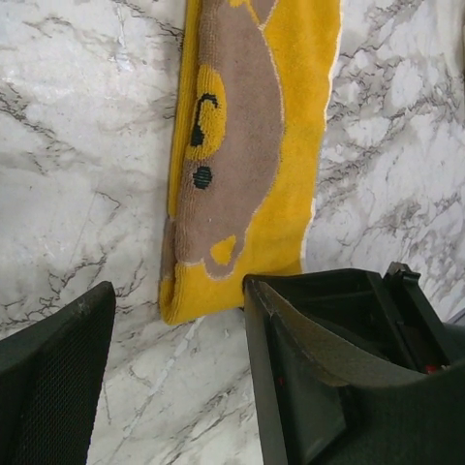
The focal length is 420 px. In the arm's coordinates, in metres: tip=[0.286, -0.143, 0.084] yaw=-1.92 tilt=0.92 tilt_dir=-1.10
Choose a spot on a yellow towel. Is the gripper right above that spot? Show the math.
Yellow towel: pixel (260, 43)
Going straight down, the gripper lands at: (79, 247)
Offset right in the picture ~ 0.102 m
Offset up in the picture ~ 0.101 m
Picture right, in the arm's axes = (cos(yaw), sin(yaw)) = (cos(-1.92), sin(-1.92)) = (-0.342, -0.940)
Picture up, in the arm's axes = (-sin(yaw), cos(yaw)) = (0.940, -0.342)
Move = offset right * picture right + offset up * picture up = 0.102 * (-0.342, -0.940) + 0.101 * (0.940, -0.342) = (0.060, -0.130) m
Target = tip + move = (0.286, -0.143) + (0.060, -0.130) = (0.346, -0.273) m
Length of the move = sqrt(0.060**2 + (-0.130)**2) = 0.143 m
Lined up (within 0.02 m)? 0.143 >= 0.02, so no
